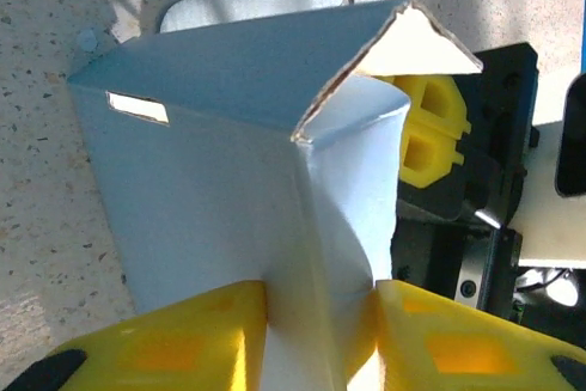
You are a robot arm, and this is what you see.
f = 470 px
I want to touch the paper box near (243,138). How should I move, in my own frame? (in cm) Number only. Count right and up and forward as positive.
[-1.2, +3.7, +0.1]
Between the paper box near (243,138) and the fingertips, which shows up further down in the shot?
the fingertips
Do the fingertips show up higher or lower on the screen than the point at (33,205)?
lower
